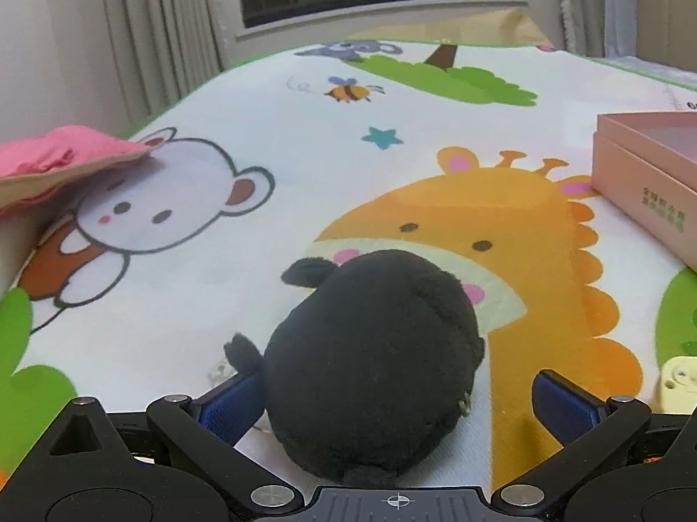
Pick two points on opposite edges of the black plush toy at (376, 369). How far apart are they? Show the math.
True size ≈ 6.9 cm
Opposite edges: (274, 330), (468, 404)
Apparent size = sqrt((468 - 274)^2 + (404 - 330)^2) = 208 px
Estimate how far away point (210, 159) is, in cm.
38.8
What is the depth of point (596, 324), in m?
0.20
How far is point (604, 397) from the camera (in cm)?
16.3
